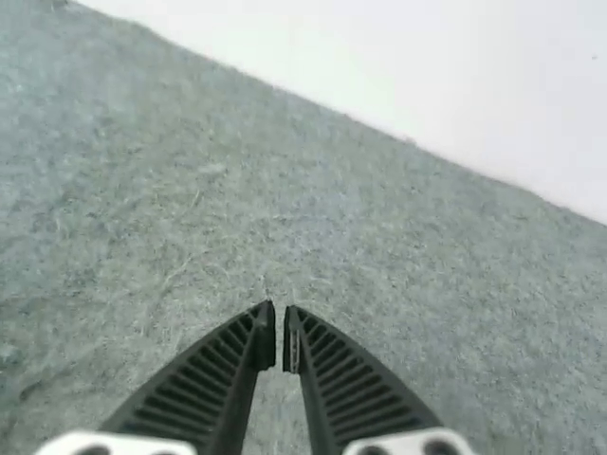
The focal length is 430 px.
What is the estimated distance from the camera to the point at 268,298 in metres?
0.287

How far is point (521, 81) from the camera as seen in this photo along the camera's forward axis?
1.163 ft

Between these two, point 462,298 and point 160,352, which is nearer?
point 160,352

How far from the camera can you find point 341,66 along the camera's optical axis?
15.80 inches

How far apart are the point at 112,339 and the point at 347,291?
0.153 metres

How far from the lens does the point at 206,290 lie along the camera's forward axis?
279mm

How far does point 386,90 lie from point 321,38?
2.97 inches

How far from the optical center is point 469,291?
1.084 feet

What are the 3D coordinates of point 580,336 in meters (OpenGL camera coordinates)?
(0.205, -0.083, -0.328)

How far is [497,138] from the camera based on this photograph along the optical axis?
39.5 centimetres

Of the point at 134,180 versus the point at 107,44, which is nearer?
the point at 134,180

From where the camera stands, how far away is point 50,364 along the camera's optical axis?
9.15 inches

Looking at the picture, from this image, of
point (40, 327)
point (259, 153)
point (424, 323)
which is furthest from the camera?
point (259, 153)

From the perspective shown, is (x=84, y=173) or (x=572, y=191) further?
(x=572, y=191)

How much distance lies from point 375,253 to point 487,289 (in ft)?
0.306

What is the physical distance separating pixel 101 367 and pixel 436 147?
0.338 m

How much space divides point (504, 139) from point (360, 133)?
0.131 m

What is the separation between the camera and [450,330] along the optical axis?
1.003 feet

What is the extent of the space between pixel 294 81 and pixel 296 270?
0.214 metres

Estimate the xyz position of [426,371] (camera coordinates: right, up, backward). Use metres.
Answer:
(0.075, -0.094, -0.283)

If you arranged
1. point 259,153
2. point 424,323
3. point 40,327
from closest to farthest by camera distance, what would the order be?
point 40,327 < point 424,323 < point 259,153

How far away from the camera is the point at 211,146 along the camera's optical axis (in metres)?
0.360

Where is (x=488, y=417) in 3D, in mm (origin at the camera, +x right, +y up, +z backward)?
(112, -121, -274)
